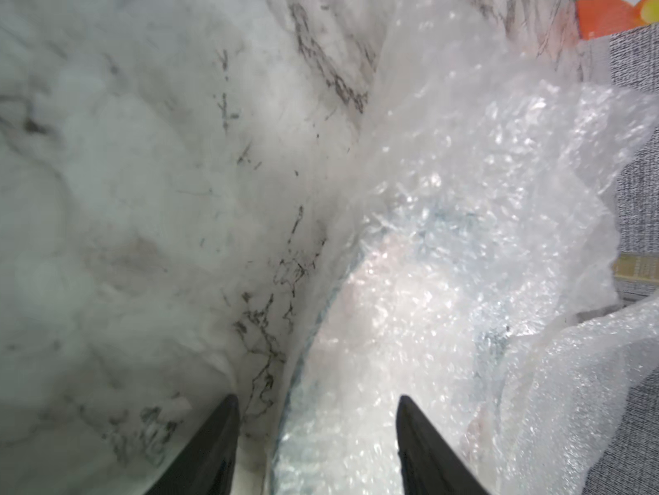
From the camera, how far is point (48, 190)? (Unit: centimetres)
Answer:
6 centimetres.
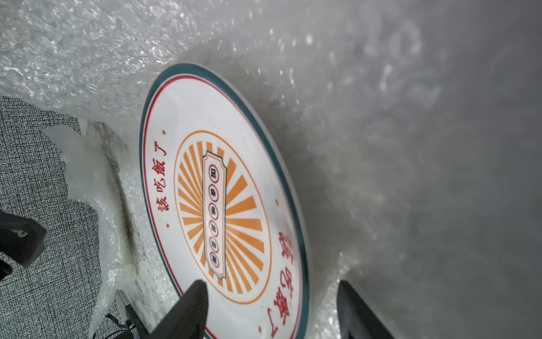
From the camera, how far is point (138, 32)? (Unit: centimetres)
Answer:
16 centimetres.
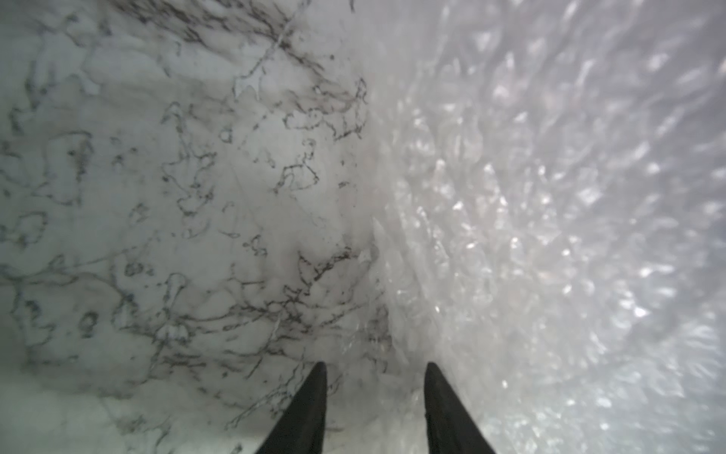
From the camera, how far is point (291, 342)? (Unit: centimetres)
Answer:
10 centimetres.
